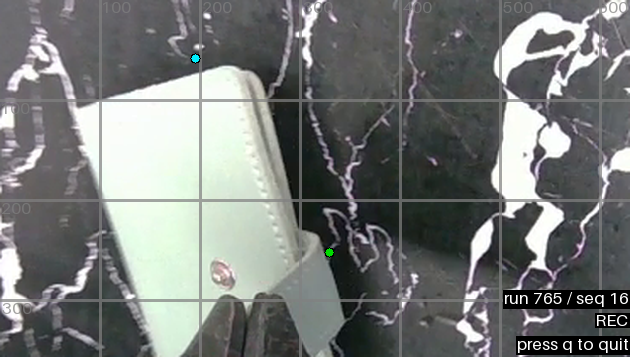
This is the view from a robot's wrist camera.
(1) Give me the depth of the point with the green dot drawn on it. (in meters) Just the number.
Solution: 0.217
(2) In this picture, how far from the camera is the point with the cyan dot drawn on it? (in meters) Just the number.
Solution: 0.215
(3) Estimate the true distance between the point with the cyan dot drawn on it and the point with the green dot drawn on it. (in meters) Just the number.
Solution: 0.069
